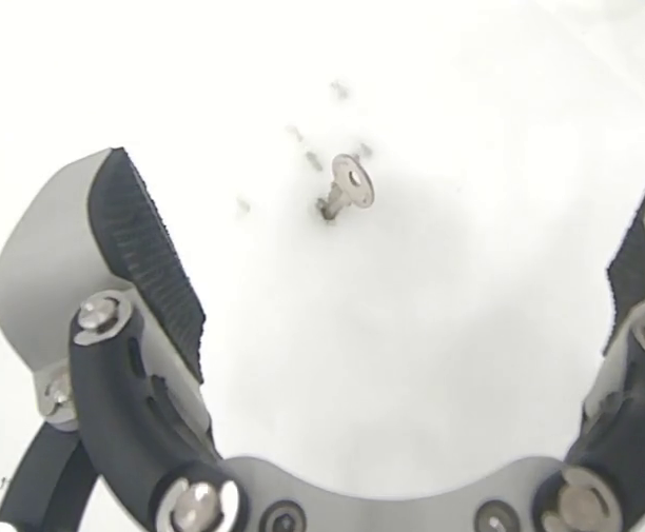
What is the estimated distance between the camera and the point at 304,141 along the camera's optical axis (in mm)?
192

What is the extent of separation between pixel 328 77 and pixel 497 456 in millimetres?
148

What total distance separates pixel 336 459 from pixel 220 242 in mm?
89

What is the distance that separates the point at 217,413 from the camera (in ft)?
0.666

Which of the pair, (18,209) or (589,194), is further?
(18,209)

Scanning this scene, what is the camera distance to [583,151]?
0.523 feet

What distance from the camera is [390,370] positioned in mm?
182

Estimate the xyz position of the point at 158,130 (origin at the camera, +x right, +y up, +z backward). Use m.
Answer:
(-0.067, 0.056, -0.212)

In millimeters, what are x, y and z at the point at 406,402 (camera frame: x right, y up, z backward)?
(29, -47, -180)

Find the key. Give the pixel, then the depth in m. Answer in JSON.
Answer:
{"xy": [346, 185], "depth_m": 0.184}

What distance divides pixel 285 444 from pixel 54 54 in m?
0.193

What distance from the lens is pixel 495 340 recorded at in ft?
0.559

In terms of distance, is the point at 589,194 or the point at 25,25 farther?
the point at 25,25

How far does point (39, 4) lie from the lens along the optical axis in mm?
234

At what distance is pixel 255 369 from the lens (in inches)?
7.80

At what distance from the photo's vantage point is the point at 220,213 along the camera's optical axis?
0.666 ft

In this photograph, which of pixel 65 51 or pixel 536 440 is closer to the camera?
pixel 536 440

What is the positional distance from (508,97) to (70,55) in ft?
0.628
